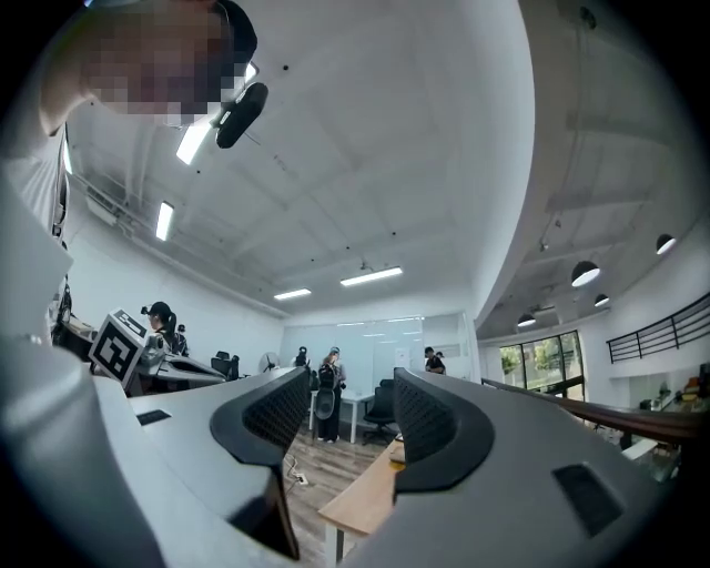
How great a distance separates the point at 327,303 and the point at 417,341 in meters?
2.776

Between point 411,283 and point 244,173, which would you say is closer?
point 244,173

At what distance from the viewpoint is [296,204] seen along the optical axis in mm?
2767

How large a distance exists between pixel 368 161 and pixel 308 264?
2956 mm

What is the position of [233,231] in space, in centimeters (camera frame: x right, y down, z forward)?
(-281.6, -128.1, 335.9)

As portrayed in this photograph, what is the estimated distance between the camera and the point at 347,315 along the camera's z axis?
175.58 inches

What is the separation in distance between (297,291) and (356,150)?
3122mm

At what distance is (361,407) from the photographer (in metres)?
3.093

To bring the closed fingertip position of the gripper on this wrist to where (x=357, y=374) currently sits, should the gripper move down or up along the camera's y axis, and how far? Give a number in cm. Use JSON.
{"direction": "down", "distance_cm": 199.1}

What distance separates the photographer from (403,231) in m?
3.154

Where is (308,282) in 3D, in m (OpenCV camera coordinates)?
(-1.343, -0.105, 4.959)

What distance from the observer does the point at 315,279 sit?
4.738 meters

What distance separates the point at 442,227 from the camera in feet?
9.460

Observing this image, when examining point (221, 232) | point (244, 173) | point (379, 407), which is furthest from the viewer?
point (221, 232)

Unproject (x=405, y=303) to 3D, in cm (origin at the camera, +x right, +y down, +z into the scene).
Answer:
(121.4, 41.3, 382.9)

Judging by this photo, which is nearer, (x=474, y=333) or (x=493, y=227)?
(x=493, y=227)

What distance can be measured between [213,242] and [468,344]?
255.15 inches

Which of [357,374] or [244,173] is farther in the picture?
[357,374]

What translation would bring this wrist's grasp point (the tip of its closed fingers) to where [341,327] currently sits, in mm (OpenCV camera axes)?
(-324, 1063, 4270)

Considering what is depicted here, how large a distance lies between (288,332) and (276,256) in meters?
2.550

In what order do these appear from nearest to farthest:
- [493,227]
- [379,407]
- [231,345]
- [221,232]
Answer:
[493,227], [379,407], [221,232], [231,345]

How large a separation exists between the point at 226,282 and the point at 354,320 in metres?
3.687

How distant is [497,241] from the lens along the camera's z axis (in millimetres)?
1351

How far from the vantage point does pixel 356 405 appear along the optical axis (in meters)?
2.488

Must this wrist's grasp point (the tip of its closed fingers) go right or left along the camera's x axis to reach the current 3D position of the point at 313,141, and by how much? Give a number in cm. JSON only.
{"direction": "left", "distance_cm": 52.6}

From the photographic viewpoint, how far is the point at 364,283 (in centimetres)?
462.5

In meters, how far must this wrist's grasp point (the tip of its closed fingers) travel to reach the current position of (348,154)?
2.620
